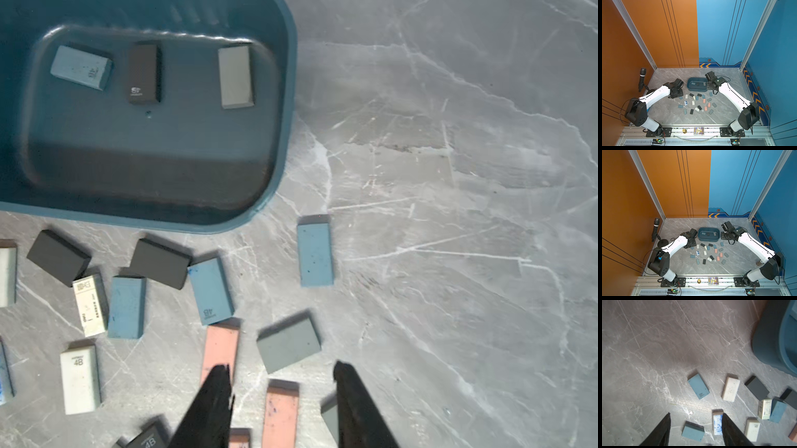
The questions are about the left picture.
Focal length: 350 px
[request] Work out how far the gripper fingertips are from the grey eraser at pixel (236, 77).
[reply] approximately 22.9 cm
